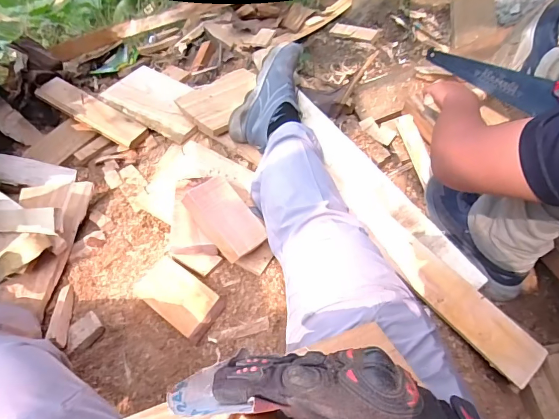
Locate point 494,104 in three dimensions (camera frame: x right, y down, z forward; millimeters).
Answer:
(544, -267, 989)

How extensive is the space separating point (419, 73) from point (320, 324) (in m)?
0.785

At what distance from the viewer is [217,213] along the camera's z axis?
0.732m

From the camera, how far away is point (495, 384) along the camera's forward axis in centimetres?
70.3

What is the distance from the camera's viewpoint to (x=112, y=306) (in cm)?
78.9

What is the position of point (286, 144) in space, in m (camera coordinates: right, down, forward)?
(0.017, -0.139, 0.847)

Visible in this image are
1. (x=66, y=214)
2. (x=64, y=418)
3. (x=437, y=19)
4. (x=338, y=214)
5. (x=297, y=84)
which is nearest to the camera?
(x=64, y=418)

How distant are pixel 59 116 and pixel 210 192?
0.686 m

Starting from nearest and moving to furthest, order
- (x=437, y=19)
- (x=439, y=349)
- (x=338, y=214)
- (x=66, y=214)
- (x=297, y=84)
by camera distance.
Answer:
(x=439, y=349), (x=338, y=214), (x=66, y=214), (x=297, y=84), (x=437, y=19)

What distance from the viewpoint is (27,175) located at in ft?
3.340

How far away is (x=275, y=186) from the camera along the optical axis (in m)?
0.771

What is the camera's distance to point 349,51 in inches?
51.19

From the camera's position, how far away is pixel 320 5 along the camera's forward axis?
1.494 meters

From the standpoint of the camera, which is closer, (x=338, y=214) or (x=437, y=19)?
(x=338, y=214)

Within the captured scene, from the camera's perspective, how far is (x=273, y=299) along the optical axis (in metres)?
0.758

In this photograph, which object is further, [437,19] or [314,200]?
[437,19]

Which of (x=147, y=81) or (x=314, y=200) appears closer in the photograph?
(x=314, y=200)

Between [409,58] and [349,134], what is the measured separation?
45.1cm

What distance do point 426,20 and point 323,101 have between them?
22.36 inches

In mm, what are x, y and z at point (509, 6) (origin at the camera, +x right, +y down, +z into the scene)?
(765, -674, 1294)

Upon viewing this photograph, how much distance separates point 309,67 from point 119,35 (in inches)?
25.18

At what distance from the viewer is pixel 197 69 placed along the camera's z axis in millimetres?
1320

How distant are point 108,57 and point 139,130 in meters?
0.464
